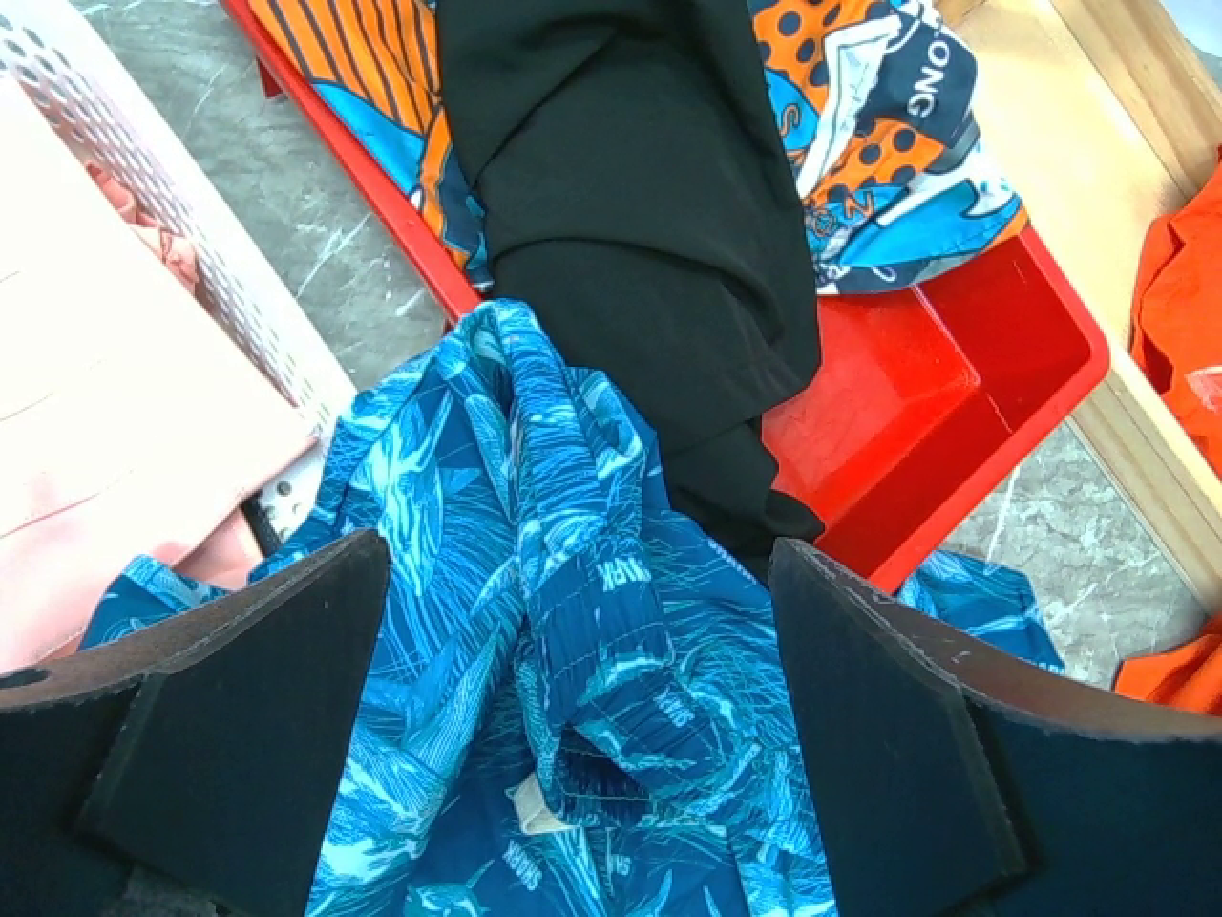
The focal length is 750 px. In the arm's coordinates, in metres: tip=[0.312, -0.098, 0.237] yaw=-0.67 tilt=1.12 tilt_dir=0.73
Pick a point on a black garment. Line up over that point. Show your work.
Black garment: pixel (617, 144)
Where the gripper would land: (481, 580)
Offset right in the image: about 0.051 m
Offset up in the image: about 0.188 m
Image right, in the arm's axes = (cos(yaw), sin(yaw)) = (cos(-0.67), sin(-0.67)) = (0.784, -0.621)
Image up, in the arm's axes = (-sin(yaw), cos(yaw)) = (0.621, 0.784)
Move = offset right * image right + offset up * image up = 0.051 * (0.784, -0.621) + 0.188 * (0.621, 0.784) = (0.157, 0.116) m
Target = tip + move = (0.312, -0.098) + (0.157, 0.116) = (0.469, 0.018) m
Length of the move = sqrt(0.157^2 + 0.116^2) = 0.195 m
Lined up before the move (within 0.02 m)? 0.195 >= 0.02, so no
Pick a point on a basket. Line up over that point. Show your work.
Basket: pixel (65, 67)
Where the gripper would land: (481, 580)
Offset right in the image: about -0.160 m
Offset up in the image: about 0.186 m
Image right, in the arm's axes = (cos(yaw), sin(yaw)) = (cos(-0.67), sin(-0.67)) = (0.784, -0.621)
Image up, in the arm's axes = (-sin(yaw), cos(yaw)) = (0.621, 0.784)
Move = offset right * image right + offset up * image up = -0.160 * (0.784, -0.621) + 0.186 * (0.621, 0.784) = (-0.010, 0.245) m
Target = tip + move = (0.312, -0.098) + (-0.010, 0.245) = (0.302, 0.147) m
Length of the move = sqrt((-0.010)^2 + 0.245^2) = 0.245 m
Lined up before the move (within 0.02 m)? 0.245 >= 0.02, so no
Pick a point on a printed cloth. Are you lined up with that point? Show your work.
Printed cloth: pixel (871, 81)
Where the gripper would land: (481, 580)
Offset right in the image: about 0.196 m
Offset up in the image: about 0.266 m
Image right, in the arm's axes = (cos(yaw), sin(yaw)) = (cos(-0.67), sin(-0.67)) = (0.784, -0.621)
Image up, in the arm's axes = (-sin(yaw), cos(yaw)) = (0.621, 0.784)
Move = offset right * image right + offset up * image up = 0.196 * (0.784, -0.621) + 0.266 * (0.621, 0.784) = (0.319, 0.087) m
Target = tip + move = (0.312, -0.098) + (0.319, 0.087) = (0.631, -0.011) m
Length of the move = sqrt(0.319^2 + 0.087^2) = 0.331 m
Lined up (within 0.02 m)? 0.331 >= 0.02, so no
